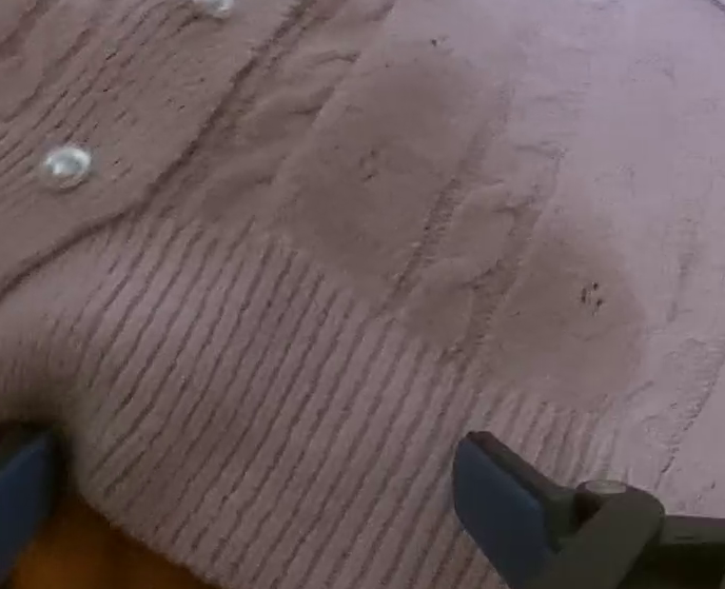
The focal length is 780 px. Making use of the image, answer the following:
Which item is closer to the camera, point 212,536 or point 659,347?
point 212,536

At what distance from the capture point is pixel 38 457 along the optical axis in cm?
11.6

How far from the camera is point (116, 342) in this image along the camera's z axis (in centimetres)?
15.8

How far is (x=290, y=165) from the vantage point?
19.0 centimetres

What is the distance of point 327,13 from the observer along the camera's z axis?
0.22 metres

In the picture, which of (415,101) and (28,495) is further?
(415,101)

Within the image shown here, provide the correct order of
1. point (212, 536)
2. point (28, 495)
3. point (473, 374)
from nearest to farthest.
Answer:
point (28, 495)
point (212, 536)
point (473, 374)

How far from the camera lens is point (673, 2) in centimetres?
26.0

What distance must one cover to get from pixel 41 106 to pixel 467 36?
124 millimetres

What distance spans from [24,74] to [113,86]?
0.02 metres

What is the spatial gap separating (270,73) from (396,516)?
0.12 meters

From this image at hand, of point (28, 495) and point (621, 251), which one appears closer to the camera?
point (28, 495)

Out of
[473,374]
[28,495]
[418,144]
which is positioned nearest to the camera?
[28,495]

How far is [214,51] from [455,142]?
6.8 centimetres

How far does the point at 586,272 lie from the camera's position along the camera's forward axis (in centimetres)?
19.8

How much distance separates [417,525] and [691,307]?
10.1 cm

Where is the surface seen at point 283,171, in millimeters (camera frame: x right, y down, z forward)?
(-19, -30, 189)

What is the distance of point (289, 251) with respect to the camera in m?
0.18

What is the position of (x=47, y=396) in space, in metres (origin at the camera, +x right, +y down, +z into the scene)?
(-0.064, 0.021, 0.151)

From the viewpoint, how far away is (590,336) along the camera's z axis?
7.49 inches

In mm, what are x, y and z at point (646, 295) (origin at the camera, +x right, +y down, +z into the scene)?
(76, 1, 200)

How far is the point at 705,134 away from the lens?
0.762 feet

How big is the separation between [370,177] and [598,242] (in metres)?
0.06
